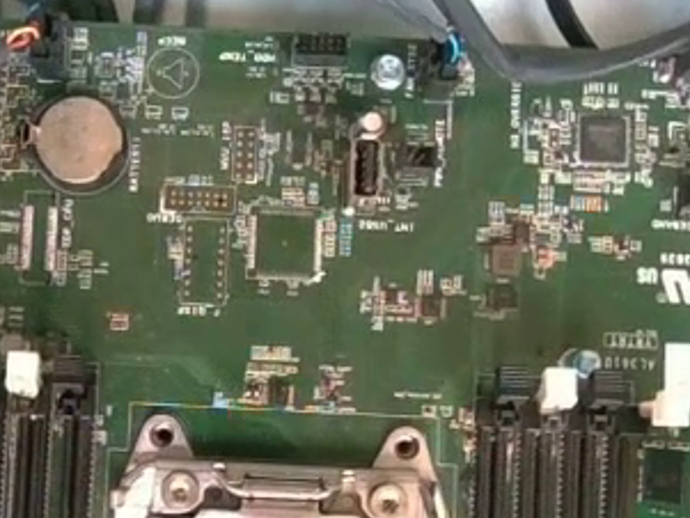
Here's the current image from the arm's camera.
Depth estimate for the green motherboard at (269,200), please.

Estimated at 21.5 centimeters.

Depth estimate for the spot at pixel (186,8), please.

Estimated at 23.6 centimeters.

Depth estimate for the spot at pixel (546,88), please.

Estimated at 22.8 centimeters.

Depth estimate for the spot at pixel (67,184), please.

Estimated at 20.6 centimeters.

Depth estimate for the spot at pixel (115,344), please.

Estimated at 20.4 centimeters.

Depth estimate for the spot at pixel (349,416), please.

Estimated at 20.8 centimeters.

